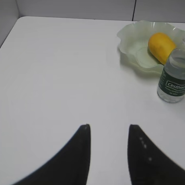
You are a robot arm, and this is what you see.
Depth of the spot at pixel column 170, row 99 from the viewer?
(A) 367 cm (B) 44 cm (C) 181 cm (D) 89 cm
(B)
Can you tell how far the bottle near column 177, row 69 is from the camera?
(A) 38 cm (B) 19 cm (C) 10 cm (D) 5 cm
(A)
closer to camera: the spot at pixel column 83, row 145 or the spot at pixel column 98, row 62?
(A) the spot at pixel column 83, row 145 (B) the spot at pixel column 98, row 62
(A)
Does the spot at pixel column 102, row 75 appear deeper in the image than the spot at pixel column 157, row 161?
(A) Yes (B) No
(A)
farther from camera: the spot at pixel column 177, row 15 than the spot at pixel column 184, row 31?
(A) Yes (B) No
(A)
